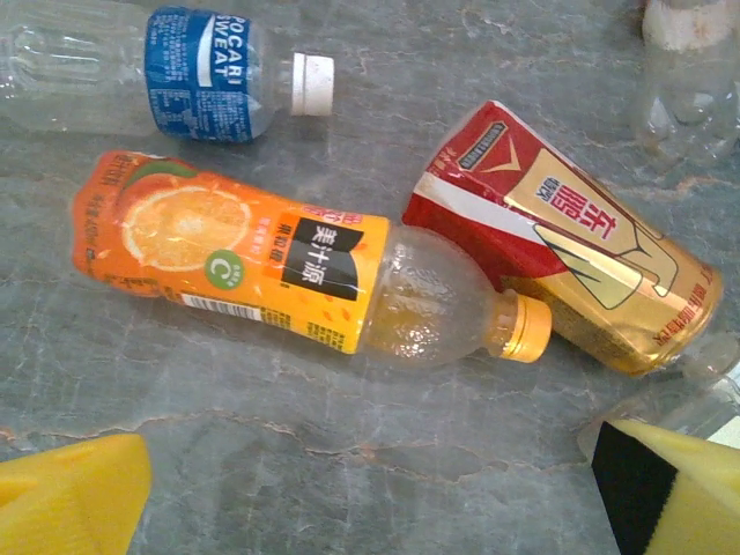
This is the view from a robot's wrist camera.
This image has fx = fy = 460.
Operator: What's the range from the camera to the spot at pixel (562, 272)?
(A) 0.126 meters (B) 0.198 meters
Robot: B
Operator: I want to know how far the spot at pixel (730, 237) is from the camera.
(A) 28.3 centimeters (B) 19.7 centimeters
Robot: A
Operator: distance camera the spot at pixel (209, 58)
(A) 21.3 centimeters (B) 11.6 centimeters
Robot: A
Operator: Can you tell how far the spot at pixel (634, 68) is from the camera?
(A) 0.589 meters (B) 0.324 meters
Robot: B
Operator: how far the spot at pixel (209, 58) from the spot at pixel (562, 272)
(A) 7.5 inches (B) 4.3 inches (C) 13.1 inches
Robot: A
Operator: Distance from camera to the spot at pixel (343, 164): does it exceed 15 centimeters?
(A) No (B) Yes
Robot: B
